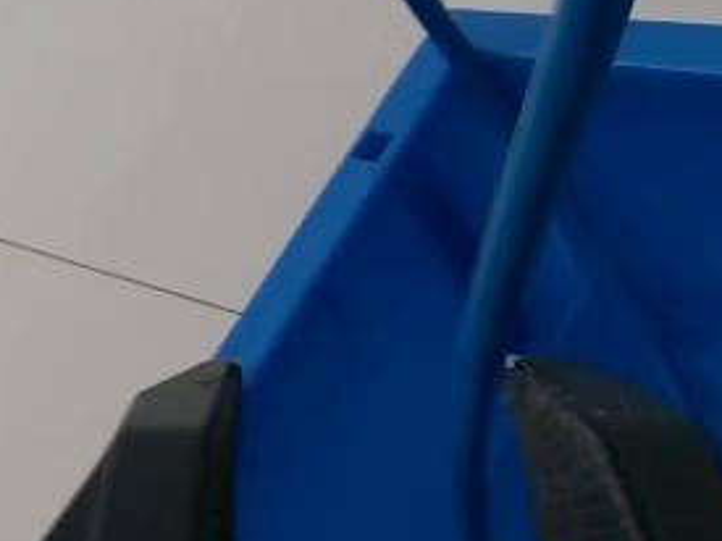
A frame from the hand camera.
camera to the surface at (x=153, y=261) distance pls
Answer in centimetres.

The surface at (x=153, y=261) sits about 33.6 centimetres away.

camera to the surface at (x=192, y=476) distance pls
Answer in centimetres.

The surface at (x=192, y=476) sits about 7.3 centimetres away.

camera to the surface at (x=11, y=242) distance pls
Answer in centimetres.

The surface at (x=11, y=242) sits about 38.4 centimetres away.

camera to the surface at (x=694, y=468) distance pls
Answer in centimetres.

The surface at (x=694, y=468) sits about 7.3 centimetres away.

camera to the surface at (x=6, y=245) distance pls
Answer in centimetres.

The surface at (x=6, y=245) sits about 38.4 centimetres away.

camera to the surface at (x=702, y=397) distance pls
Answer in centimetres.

The surface at (x=702, y=397) sits about 21.6 centimetres away.

